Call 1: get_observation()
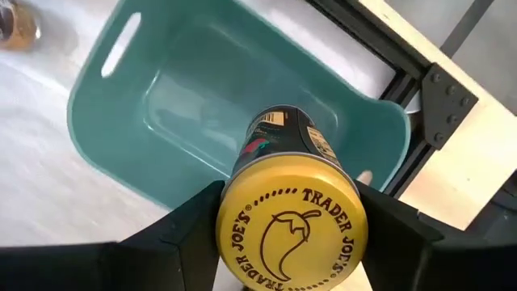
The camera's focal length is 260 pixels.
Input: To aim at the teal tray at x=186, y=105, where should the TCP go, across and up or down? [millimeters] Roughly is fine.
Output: Left: 80 mm; up: 6 mm
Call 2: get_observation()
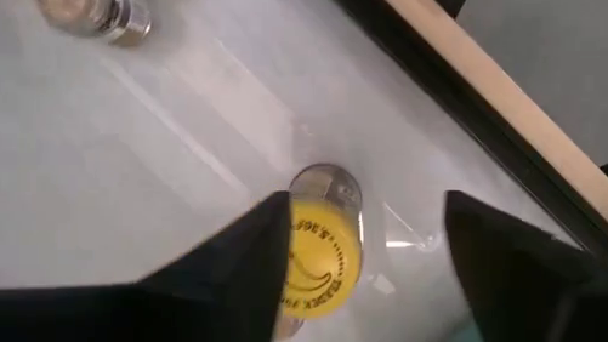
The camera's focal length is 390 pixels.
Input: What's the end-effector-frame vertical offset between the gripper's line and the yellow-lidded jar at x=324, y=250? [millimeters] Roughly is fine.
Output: Down: 44 mm
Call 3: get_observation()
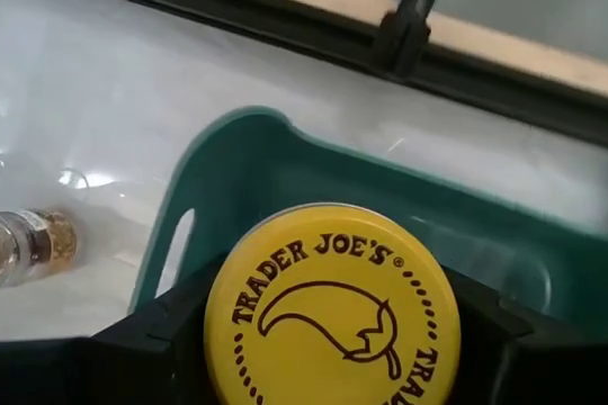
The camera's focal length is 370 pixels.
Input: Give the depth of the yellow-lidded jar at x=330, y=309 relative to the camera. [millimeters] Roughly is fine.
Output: Approx. 67 mm
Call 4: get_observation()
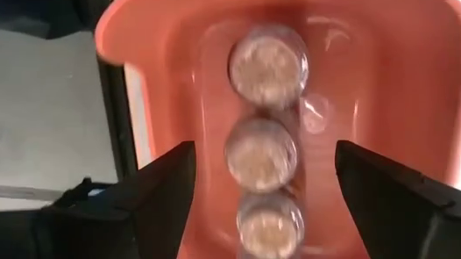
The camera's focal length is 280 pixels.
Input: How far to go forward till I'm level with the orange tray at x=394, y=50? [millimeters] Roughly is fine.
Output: Approx. 60 mm
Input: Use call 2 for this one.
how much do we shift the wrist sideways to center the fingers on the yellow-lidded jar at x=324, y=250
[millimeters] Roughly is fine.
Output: Left: 14 mm
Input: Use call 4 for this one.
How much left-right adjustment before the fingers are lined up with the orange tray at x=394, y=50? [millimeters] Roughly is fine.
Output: Right: 74 mm
